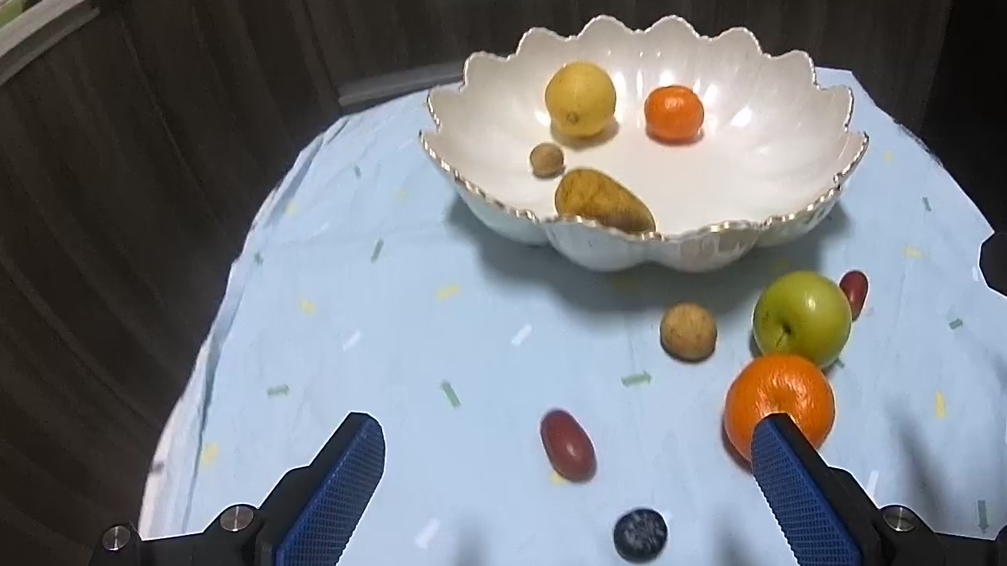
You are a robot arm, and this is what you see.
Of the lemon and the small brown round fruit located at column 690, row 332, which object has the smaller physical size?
small brown round fruit

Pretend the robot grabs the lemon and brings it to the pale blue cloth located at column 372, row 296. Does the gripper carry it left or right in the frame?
left

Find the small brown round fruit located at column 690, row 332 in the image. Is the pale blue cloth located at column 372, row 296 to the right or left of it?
left

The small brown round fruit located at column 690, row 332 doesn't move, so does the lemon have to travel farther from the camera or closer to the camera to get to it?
closer

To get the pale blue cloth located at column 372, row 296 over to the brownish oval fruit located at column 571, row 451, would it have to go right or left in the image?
right

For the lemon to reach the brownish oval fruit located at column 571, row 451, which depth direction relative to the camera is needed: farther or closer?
closer

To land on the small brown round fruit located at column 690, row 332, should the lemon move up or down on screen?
down

